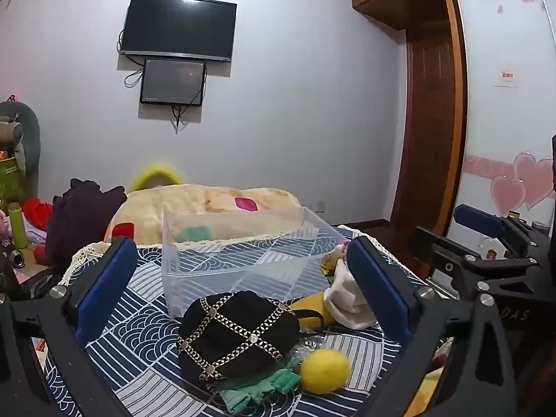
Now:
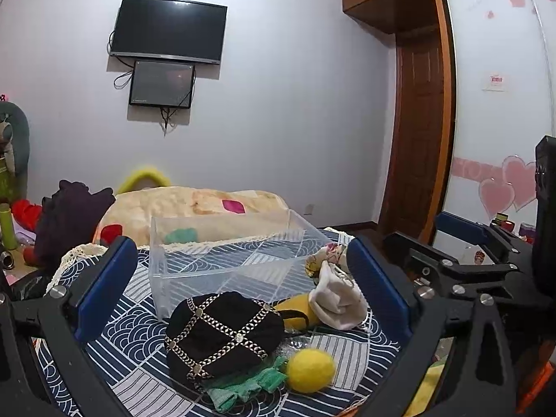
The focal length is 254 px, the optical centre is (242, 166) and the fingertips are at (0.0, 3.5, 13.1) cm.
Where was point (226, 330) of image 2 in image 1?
[241, 330]
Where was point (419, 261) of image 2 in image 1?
[442, 256]
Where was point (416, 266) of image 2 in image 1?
[439, 261]
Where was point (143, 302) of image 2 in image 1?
[155, 301]
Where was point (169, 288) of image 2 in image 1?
[182, 287]
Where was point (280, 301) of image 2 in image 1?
[294, 300]
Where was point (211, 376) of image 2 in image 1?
[225, 378]
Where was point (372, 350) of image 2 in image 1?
[386, 350]
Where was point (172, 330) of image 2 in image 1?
[184, 330]
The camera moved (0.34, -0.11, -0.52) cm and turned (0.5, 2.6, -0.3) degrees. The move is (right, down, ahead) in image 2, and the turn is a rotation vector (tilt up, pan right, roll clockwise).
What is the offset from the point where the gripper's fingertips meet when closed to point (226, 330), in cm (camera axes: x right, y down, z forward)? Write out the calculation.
Match in image 1: (241, 330)
Lens distortion: too large to triangulate
Depth by eye ≈ 19.3 cm
Right of the camera ≈ -1.4 cm
Down from the camera ≈ 14.7 cm
From the fingertips = (right, down, depth) - fingertips = (-1.4, 14.7, 19.3) - (0.0, 3.5, 13.1) = (-1.4, 11.2, 6.2) cm
If I closed now, would that point be between the fingertips? no
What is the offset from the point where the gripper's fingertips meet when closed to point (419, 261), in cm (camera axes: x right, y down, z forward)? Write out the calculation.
Match in image 1: (442, 256)
Lens distortion: too large to triangulate
Depth by eye ≈ 11.2 cm
Right of the camera ≈ 10.1 cm
Down from the camera ≈ 5.4 cm
From the fingertips = (right, down, depth) - fingertips = (10.1, 5.4, 11.2) - (0.0, 3.5, 13.1) = (10.1, 1.9, -1.9) cm
If I closed now, would that point be between the fingertips? no
